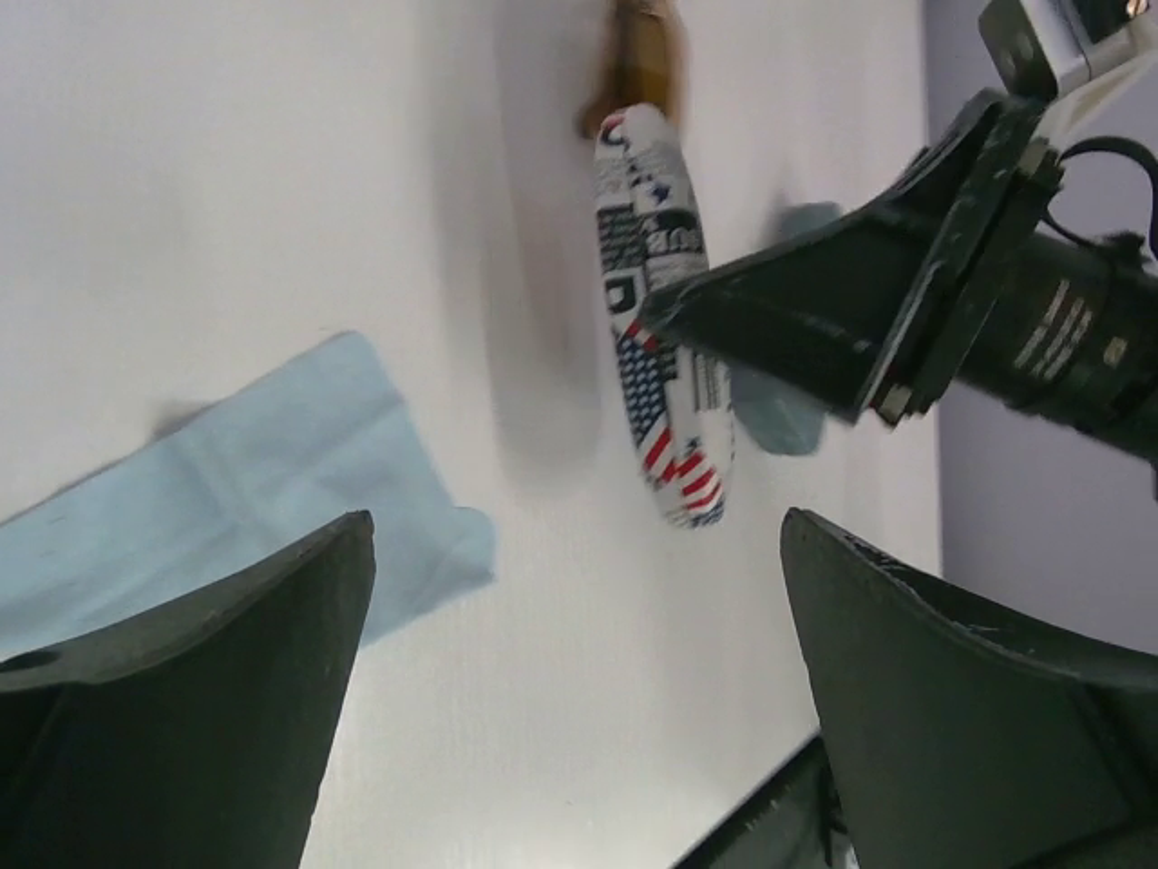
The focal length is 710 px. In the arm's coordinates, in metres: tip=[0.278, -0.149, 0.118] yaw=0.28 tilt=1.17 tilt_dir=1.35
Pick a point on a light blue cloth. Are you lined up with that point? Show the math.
Light blue cloth: pixel (315, 444)
Going straight down, the gripper lands at: (323, 505)
Error right in the image ≈ -0.003 m
Error up in the image ≈ 0.019 m
Image right, in the arm's axes = (cos(yaw), sin(yaw)) = (cos(0.28), sin(0.28)) = (0.961, 0.276)
Image up, in the arm's axes = (-sin(yaw), cos(yaw)) = (-0.276, 0.961)
Move = error right × image right + error up × image up = -0.003 × (0.961, 0.276) + 0.019 × (-0.276, 0.961) = (-0.008, 0.017) m
Target = tip + move = (0.278, -0.149) + (-0.008, 0.017) = (0.270, -0.132) m
Distance to move = √((-0.008)² + 0.017²) = 0.019 m
Lined up (within 0.02 m)? 0.019 < 0.02, so yes
